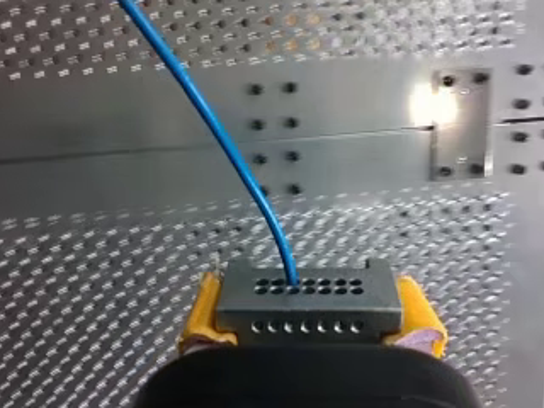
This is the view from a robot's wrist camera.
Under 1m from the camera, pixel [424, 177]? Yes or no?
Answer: Yes
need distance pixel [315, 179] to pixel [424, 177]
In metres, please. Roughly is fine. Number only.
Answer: 0.10
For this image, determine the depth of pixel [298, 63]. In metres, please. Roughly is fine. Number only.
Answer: 0.45
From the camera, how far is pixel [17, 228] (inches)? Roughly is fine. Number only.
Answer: 19
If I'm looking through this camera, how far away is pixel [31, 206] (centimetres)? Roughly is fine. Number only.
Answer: 47
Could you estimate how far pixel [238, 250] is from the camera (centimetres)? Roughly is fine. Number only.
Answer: 48
